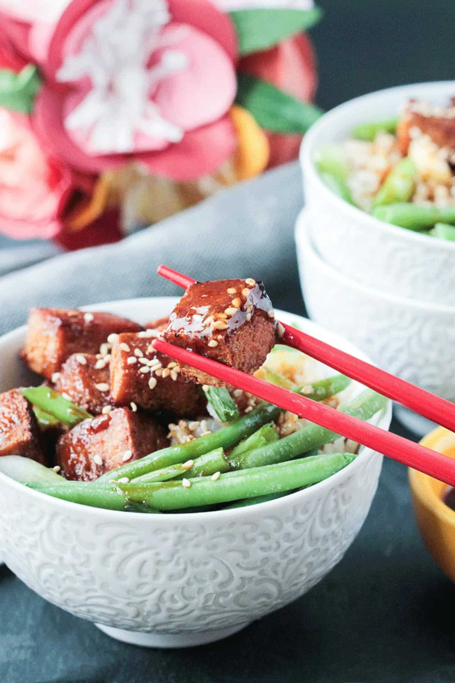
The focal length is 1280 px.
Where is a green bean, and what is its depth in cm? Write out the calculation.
Pixel: (198, 444)
Opposite edges: (98, 481), (281, 411)
Apparent size = √((281 − 98)² + (481 − 411)²) = 196 px
Actual size ≈ 6.1 cm
Distance from the camera = focal length × actual size / apparent size = 1280 × 6.1 / 196 = 39.8 cm
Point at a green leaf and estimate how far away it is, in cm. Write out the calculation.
Pixel: (270, 26)
Opposite edges: (237, 33), (321, 15)
Apparent size = √((321 − 237)² + (33 − 15)²) = 86 px
Actual size ≈ 4.3 cm
Distance from the camera = focal length × actual size / apparent size = 1280 × 4.3 / 86 = 64.0 cm
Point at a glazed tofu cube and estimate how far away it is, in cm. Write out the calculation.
Pixel: (67, 335)
Opposite edges: (23, 349), (136, 323)
Apparent size = √((136 − 23)² + (349 − 323)²) = 116 px
Actual size ≈ 4.0 cm
Distance from the camera = focal length × actual size / apparent size = 1280 × 4.0 / 116 = 44.1 cm
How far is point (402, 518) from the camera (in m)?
0.47
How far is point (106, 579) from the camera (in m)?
0.38
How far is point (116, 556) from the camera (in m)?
0.37
